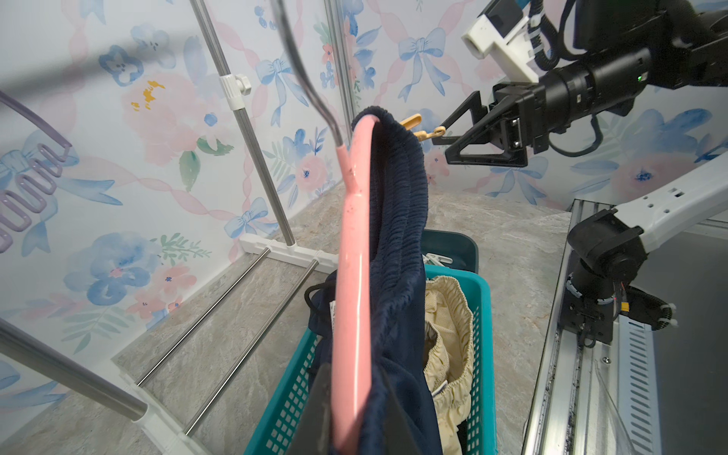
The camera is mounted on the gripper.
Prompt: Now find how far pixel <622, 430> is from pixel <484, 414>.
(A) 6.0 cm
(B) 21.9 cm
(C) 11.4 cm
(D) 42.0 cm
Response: (B) 21.9 cm

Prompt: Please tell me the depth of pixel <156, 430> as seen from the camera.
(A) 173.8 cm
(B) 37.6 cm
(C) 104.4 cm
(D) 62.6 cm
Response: (B) 37.6 cm

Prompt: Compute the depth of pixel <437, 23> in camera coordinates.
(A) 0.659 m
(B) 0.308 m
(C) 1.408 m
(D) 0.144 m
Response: (A) 0.659 m

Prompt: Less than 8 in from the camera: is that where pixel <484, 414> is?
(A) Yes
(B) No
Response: (B) No

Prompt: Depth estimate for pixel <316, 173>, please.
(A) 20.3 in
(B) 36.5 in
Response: (B) 36.5 in

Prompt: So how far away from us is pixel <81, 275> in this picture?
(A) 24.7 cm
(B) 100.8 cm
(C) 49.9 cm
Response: (C) 49.9 cm

